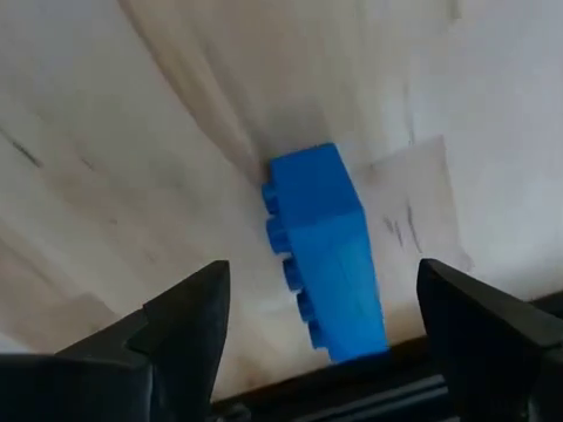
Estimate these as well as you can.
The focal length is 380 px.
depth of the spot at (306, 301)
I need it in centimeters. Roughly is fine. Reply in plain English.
The spot at (306, 301) sits 12 centimetres from the camera.

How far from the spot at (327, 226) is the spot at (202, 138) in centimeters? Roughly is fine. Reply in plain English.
Taking depth into account, the spot at (202, 138) and the spot at (327, 226) are 5 centimetres apart.

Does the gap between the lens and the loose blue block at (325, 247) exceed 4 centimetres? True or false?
true

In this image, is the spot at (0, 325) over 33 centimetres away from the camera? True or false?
false

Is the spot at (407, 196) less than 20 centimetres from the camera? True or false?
true

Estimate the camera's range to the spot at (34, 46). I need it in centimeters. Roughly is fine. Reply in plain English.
From the look of it, the spot at (34, 46) is 9 centimetres from the camera.

